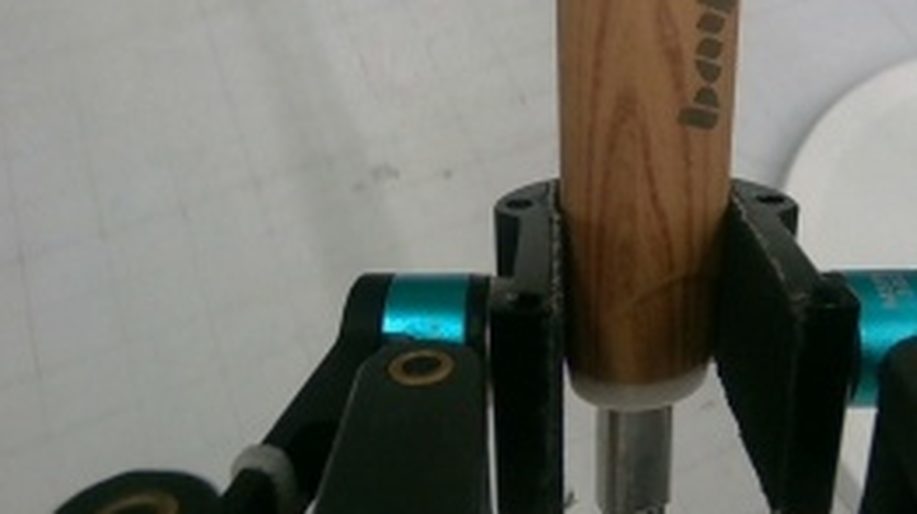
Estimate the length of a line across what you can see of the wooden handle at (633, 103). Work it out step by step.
Real size: about 2.1 cm
Endpoints: (561, 103), (729, 103)
Size in pixels = 729 - 561 = 168 px
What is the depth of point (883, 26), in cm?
30.0
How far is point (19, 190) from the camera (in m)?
0.24
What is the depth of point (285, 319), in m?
0.23
